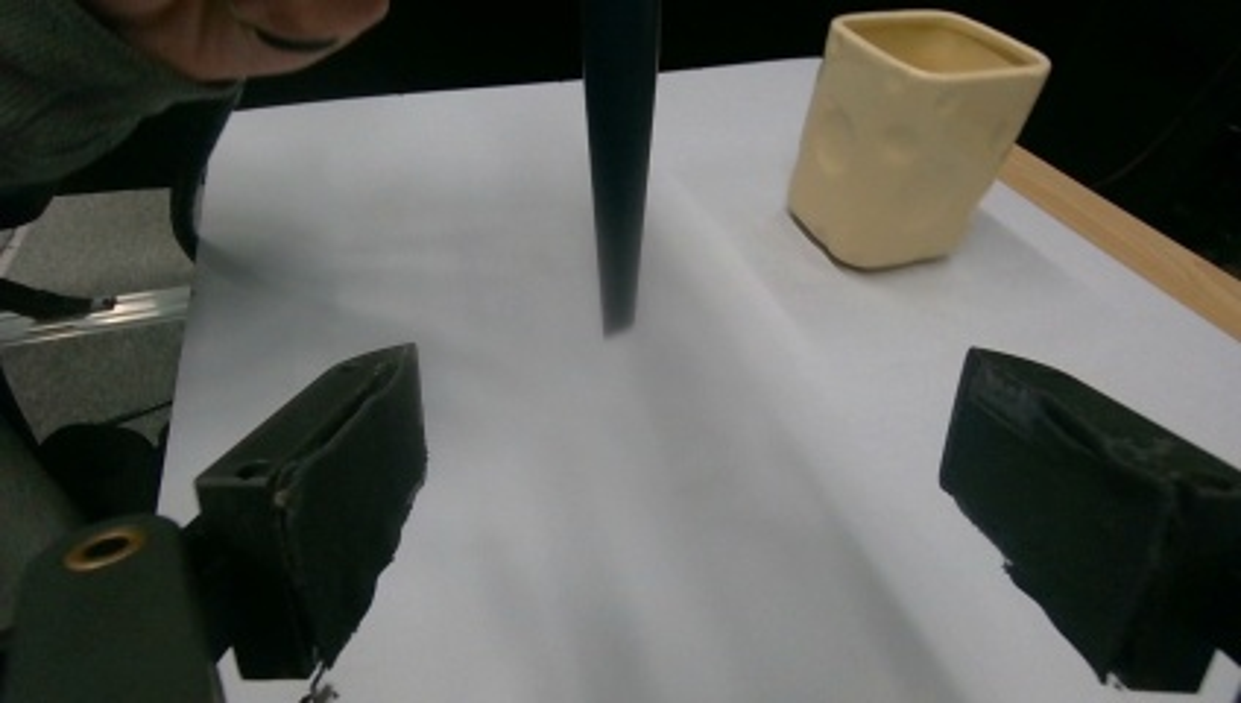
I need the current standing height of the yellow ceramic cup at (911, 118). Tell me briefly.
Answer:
Its top is 4.4 in up.
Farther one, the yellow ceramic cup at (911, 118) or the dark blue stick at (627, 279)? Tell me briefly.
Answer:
The yellow ceramic cup is deeper.
